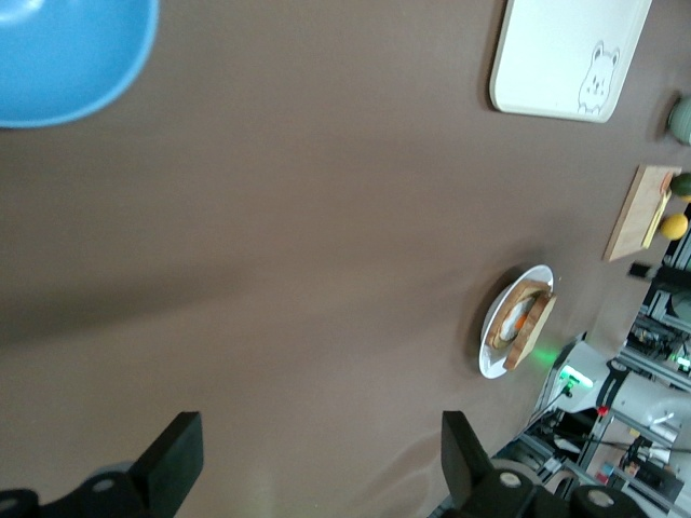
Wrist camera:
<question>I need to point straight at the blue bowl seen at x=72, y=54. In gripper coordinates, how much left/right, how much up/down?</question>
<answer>left 5.4 in / up 6.6 in</answer>
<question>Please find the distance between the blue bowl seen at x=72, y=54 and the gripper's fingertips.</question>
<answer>about 9.0 in</answer>
